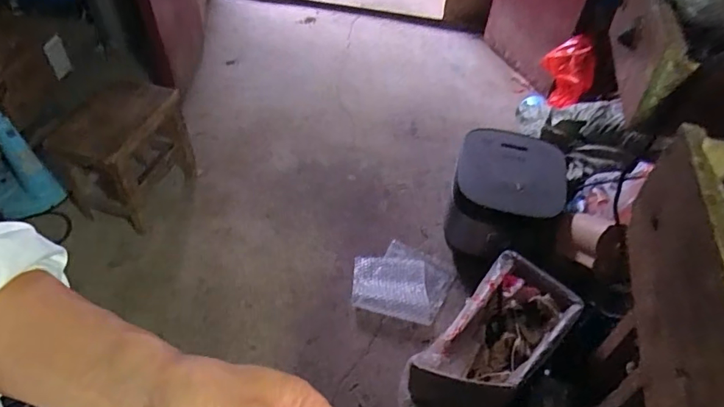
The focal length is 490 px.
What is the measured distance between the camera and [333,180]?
4.643ft

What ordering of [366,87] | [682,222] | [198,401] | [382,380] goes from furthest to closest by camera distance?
[366,87] → [382,380] → [682,222] → [198,401]

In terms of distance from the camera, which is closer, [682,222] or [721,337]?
[721,337]

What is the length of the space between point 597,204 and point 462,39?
1.147m

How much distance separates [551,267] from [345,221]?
1.756ft

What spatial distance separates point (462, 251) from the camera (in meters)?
1.203

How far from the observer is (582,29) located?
155.2cm

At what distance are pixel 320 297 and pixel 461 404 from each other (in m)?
0.395

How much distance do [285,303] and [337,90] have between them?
874 millimetres

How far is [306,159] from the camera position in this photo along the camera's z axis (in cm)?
144.9

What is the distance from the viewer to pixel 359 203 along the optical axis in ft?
4.476

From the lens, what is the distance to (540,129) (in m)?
1.338

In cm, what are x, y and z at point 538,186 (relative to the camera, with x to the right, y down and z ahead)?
(39.2, -3.9, 109.1)

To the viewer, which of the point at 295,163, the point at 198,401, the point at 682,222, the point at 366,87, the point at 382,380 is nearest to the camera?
the point at 198,401

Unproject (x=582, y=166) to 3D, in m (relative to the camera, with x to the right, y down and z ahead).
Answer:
(0.569, -0.097, 1.267)

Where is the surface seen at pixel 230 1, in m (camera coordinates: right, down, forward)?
(-0.570, -0.874, 2.122)

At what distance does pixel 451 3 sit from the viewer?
2.103m

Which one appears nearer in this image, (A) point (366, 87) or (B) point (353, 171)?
(B) point (353, 171)

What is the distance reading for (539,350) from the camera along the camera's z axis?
90.2 centimetres

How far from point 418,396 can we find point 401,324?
0.649 ft

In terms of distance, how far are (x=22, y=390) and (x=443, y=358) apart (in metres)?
0.752

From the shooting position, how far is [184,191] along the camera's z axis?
1.285 metres

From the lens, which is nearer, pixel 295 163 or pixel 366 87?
pixel 295 163
